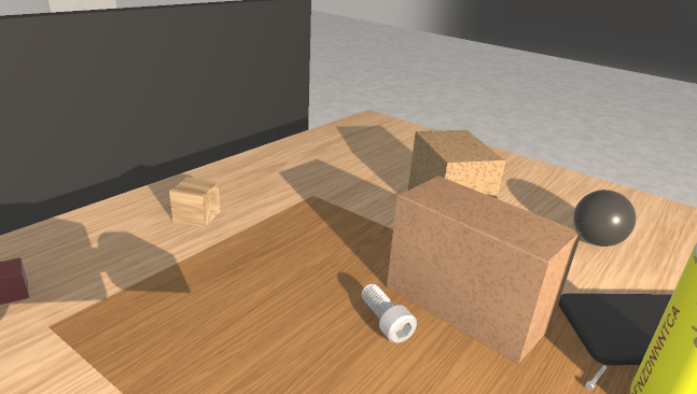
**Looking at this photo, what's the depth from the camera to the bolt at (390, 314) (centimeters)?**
Roughly 36.5 cm

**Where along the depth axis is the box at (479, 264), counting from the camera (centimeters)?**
Roughly 35.6 cm

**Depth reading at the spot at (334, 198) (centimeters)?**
Roughly 57.0 cm

